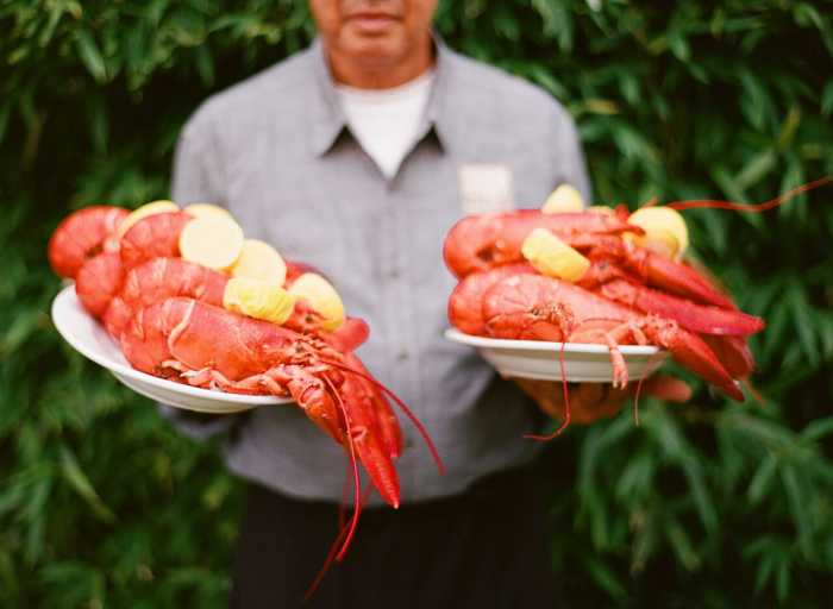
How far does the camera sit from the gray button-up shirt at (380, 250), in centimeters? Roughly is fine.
about 143 centimeters

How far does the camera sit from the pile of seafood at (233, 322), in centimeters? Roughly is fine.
about 116 centimeters

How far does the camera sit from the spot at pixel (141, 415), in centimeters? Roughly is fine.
about 191 centimeters

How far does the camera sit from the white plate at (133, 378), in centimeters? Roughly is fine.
about 115 centimeters

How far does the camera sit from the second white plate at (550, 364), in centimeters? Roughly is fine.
about 121 centimeters

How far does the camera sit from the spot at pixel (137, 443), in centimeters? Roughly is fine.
about 197 centimeters

